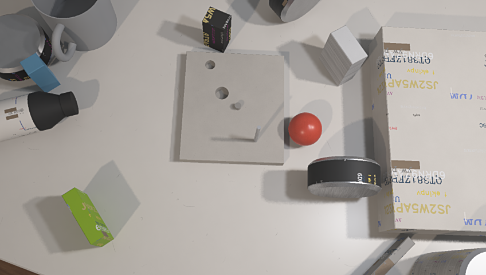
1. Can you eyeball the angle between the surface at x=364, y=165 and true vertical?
72 deg
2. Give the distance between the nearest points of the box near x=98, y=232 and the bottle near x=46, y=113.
9.2 centimeters
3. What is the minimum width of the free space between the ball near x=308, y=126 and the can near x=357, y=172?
2.7 centimeters
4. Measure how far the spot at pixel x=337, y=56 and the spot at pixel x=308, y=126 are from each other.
10.1 centimeters
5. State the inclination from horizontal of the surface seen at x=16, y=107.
3 deg
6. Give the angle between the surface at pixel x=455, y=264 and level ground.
90 deg
